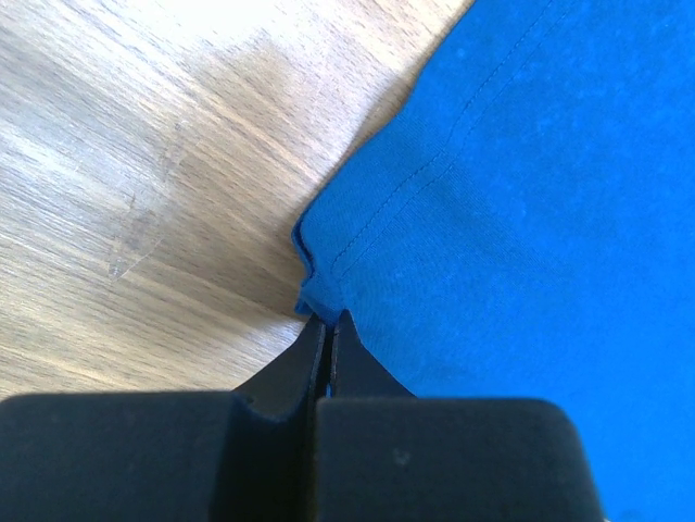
Input: i need the depth for the spot at pixel (293, 177)
Measure in centimeters.
Output: 13.4 cm
Input: i need the depth for the spot at pixel (484, 57)
Measure in centimeters.
Output: 13.4 cm
Input: i need the depth for the spot at pixel (60, 378)
Measure in centimeters.
Output: 13.7 cm
Input: i need the depth for the spot at pixel (238, 184)
Measure in centimeters.
Output: 13.0 cm
